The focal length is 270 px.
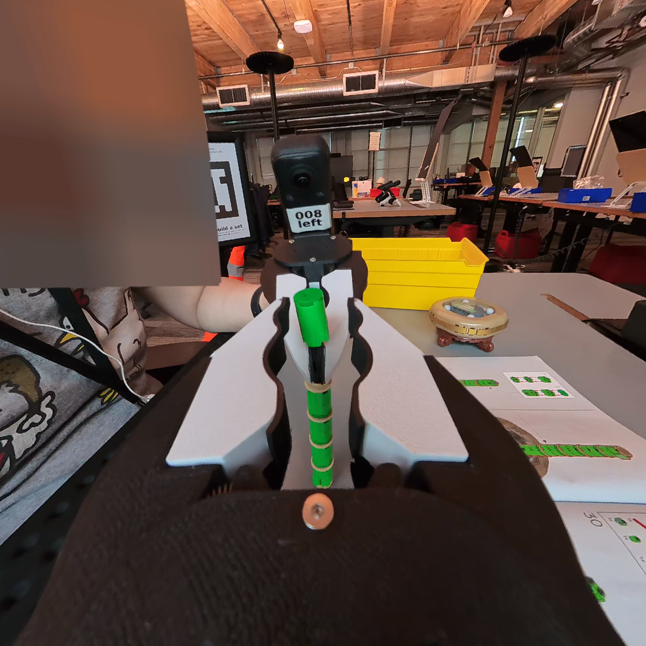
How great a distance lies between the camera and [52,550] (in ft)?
0.568

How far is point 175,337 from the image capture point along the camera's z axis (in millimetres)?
1945

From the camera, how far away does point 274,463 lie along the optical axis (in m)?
0.231

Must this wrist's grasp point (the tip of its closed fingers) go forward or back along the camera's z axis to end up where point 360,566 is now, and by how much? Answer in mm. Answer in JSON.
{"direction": "back", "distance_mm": 109}

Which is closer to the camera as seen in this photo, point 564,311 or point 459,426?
point 459,426

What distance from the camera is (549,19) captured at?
160.92 inches

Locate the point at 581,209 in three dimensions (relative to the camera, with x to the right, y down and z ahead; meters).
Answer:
(1.920, -0.846, 2.012)

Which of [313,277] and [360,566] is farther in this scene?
[313,277]

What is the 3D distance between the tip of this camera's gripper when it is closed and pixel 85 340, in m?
0.259

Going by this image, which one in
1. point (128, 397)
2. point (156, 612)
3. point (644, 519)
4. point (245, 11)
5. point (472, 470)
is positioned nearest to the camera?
point (156, 612)

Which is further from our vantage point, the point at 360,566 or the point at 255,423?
the point at 255,423

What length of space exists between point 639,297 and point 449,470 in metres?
0.761

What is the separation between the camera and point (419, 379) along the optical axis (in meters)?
0.084

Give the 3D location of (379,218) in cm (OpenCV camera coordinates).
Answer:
(34.0, -63.5, 164.6)

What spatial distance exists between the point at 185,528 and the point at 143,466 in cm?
2.1

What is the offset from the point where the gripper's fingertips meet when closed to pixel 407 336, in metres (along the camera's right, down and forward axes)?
(0.137, 0.035, 0.283)

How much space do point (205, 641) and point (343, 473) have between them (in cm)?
21.5

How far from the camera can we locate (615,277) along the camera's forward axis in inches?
98.88

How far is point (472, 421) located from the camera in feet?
0.233

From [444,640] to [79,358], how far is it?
338 mm

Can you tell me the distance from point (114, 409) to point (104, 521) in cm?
30.6

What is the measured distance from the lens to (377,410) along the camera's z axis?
74 millimetres

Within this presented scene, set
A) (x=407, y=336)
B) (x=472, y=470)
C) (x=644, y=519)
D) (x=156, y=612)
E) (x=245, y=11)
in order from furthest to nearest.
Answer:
(x=245, y=11), (x=407, y=336), (x=644, y=519), (x=472, y=470), (x=156, y=612)

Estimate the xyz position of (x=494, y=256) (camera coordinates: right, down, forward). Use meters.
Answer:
(2.309, -0.892, 3.658)

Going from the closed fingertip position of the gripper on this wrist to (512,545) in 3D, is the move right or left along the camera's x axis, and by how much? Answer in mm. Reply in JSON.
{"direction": "right", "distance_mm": 36}

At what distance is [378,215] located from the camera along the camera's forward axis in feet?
5.264

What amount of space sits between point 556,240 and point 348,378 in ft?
16.976
